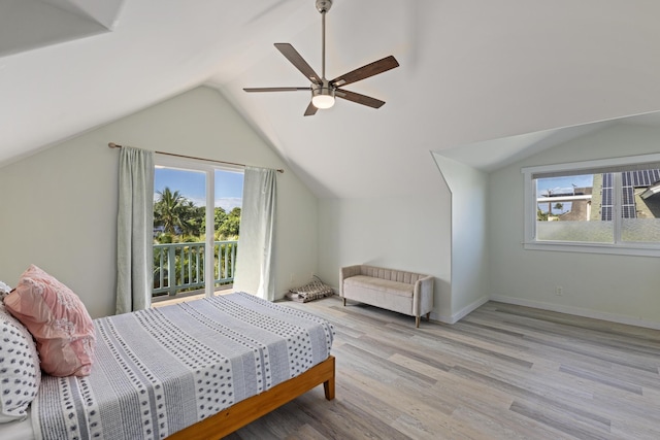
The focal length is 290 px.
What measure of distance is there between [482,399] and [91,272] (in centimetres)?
387

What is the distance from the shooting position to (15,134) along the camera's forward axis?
1.96 meters

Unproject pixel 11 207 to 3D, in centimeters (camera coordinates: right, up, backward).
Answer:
(-295, 11, -271)

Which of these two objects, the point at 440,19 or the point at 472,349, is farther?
the point at 472,349

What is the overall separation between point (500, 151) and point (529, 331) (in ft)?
7.48

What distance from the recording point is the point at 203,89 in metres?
3.89

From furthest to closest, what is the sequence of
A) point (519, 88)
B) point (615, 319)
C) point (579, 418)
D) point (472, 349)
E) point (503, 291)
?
point (503, 291)
point (615, 319)
point (472, 349)
point (519, 88)
point (579, 418)

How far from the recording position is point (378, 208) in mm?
4570

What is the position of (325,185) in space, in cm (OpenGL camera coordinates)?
(-8, 57, -493)

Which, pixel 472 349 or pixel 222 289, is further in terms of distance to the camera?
pixel 222 289

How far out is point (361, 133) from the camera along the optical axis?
3578 mm

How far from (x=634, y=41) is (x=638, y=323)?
354 cm

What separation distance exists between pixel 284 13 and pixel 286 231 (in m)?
3.20

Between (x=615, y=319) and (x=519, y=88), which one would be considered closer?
(x=519, y=88)

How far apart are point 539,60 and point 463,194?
203cm

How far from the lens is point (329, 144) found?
13.1 ft

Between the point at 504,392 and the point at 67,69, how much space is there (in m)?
3.51

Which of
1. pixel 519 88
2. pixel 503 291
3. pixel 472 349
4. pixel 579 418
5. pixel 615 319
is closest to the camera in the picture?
pixel 579 418

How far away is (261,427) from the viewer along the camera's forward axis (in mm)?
1944

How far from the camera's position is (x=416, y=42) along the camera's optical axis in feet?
8.04

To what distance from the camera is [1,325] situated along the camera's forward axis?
1226 mm

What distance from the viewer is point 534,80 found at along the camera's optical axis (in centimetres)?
235

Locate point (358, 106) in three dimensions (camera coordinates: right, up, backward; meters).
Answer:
(0.31, 1.26, -3.23)
